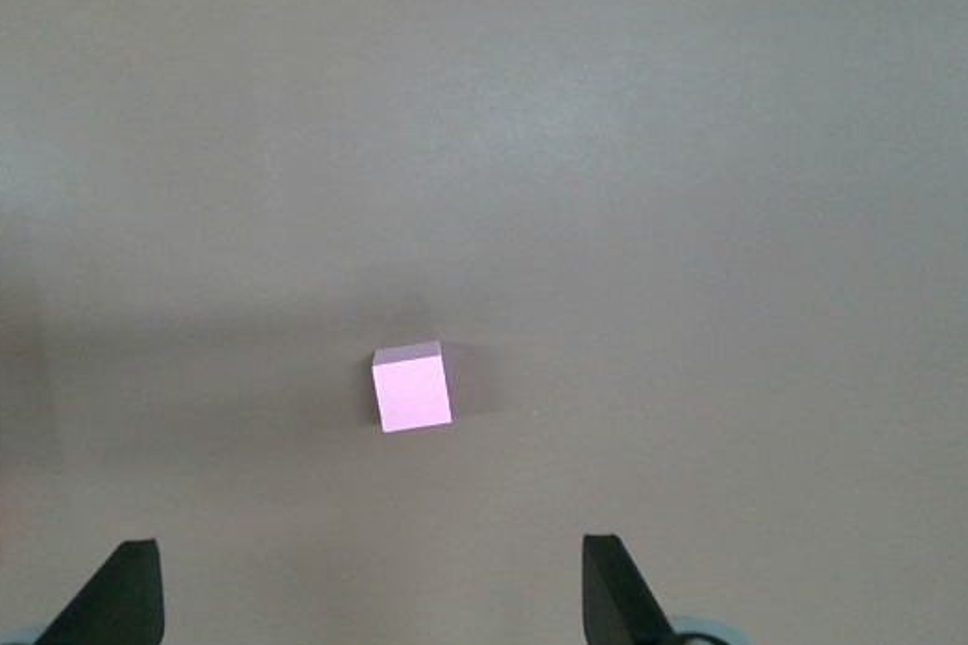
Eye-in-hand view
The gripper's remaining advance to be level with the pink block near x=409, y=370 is 17.3 in.
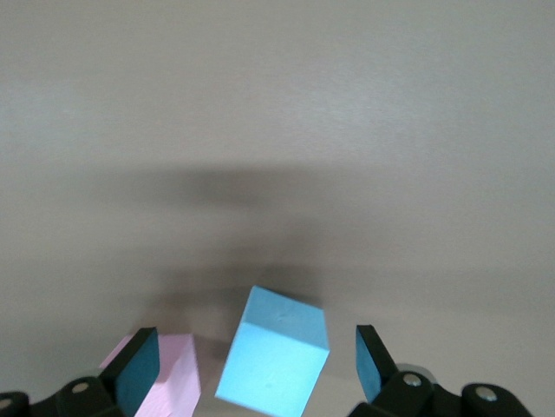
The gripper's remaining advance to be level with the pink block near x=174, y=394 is 2.9 in.
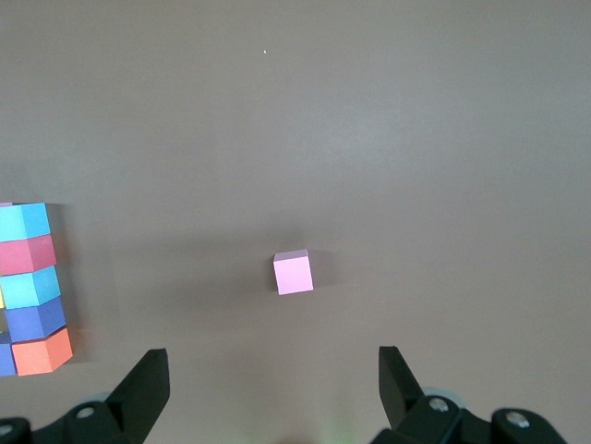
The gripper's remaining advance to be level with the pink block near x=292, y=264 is 17.4 in.
